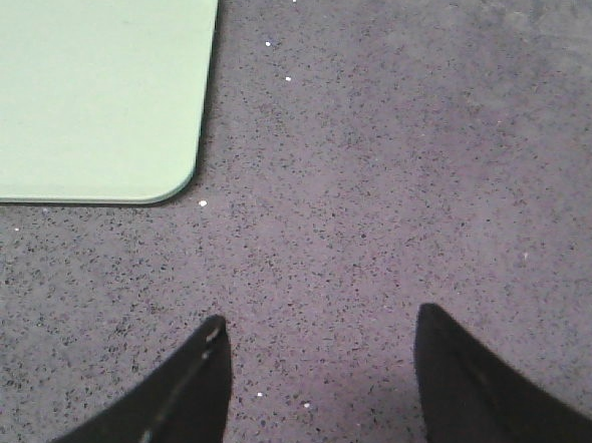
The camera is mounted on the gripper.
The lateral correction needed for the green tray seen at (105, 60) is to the left.
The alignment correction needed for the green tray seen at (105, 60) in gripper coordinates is 0.19 m to the left and 0.04 m up.
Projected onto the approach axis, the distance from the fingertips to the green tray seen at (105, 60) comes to 0.35 m.
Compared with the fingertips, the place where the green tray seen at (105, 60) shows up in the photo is higher.
